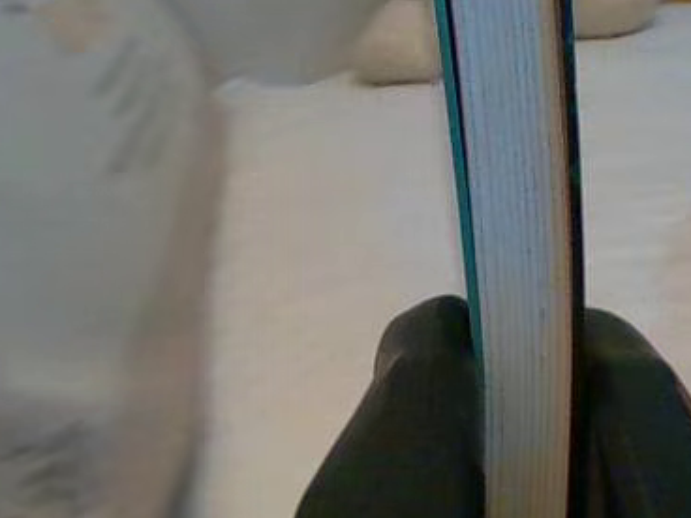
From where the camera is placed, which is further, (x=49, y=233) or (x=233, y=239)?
(x=233, y=239)

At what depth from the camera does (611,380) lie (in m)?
0.072

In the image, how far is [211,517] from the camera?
0.425 metres

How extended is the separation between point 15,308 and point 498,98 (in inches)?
13.36

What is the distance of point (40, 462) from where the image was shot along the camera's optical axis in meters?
0.305

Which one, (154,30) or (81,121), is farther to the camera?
(154,30)

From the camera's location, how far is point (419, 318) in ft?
0.285

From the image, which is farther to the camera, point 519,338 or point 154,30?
point 154,30

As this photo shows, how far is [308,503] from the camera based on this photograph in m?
0.067

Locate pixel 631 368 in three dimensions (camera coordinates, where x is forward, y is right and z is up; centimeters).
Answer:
(7.3, 2.8, -1.1)

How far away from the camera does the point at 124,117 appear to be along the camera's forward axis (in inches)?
24.93

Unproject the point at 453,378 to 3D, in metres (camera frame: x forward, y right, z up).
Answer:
(0.075, 0.011, -0.012)

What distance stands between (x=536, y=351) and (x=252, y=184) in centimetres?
77.9

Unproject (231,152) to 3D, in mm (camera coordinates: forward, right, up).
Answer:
(930, -131, 124)

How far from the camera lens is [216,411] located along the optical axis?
1.668ft

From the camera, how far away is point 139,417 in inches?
15.78

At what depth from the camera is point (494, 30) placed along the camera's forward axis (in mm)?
68

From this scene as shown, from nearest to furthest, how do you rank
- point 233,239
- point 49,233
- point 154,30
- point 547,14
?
1. point 547,14
2. point 49,233
3. point 233,239
4. point 154,30

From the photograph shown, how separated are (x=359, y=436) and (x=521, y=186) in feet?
0.089

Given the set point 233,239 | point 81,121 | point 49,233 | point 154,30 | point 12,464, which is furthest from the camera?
point 154,30

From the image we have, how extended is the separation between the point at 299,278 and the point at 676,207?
319 millimetres

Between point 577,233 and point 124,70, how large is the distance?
0.672 meters

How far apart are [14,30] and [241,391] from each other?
27.3 centimetres
